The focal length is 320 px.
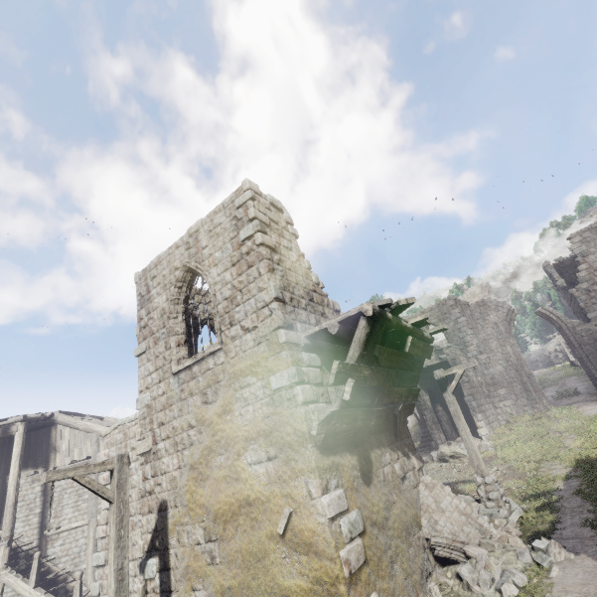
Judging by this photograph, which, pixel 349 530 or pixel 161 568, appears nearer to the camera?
pixel 349 530

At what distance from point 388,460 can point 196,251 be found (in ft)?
27.3

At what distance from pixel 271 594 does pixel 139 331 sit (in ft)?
27.4

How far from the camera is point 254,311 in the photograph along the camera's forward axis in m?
7.98

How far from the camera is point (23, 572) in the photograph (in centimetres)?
1563

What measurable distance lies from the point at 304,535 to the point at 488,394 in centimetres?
2422

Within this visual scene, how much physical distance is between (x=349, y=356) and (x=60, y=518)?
19.4 meters

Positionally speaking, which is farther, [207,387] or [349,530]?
[207,387]

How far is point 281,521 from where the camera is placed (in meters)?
6.10

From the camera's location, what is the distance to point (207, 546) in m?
7.16

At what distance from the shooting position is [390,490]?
26.0ft

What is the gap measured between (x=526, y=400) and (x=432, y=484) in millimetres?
19252

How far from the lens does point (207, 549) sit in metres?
7.14

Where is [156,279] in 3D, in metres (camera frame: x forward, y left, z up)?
(11.16, 4.97, 0.64)

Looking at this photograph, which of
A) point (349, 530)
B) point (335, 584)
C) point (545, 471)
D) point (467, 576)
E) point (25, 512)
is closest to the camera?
point (335, 584)

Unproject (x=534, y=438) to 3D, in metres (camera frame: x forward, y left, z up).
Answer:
(16.30, -12.20, -7.25)

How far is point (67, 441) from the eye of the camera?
18.3 meters

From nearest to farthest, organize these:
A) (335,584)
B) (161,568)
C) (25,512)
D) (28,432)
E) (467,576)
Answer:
(335,584) → (467,576) → (161,568) → (25,512) → (28,432)

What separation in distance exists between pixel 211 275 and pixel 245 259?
4.65 ft

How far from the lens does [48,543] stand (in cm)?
1614

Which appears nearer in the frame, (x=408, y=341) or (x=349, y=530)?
(x=349, y=530)

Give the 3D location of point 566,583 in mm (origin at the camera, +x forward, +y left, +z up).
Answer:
(6068, -5151, -5484)

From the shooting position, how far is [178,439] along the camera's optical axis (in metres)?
8.56
